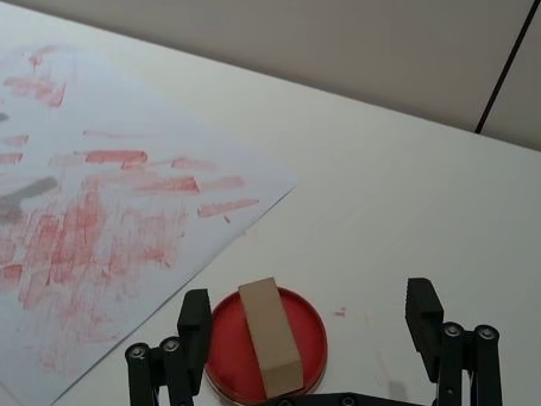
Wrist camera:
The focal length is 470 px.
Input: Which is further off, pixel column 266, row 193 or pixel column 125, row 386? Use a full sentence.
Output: Of pixel column 266, row 193 and pixel column 125, row 386, the more distant from the viewpoint is pixel column 266, row 193.
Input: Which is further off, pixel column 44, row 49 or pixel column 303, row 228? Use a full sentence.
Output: Of pixel column 44, row 49 and pixel column 303, row 228, the more distant from the viewpoint is pixel column 44, row 49.
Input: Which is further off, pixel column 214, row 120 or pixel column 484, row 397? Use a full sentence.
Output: Of pixel column 214, row 120 and pixel column 484, row 397, the more distant from the viewpoint is pixel column 214, row 120.
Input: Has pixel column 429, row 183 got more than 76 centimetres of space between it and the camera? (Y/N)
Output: N.
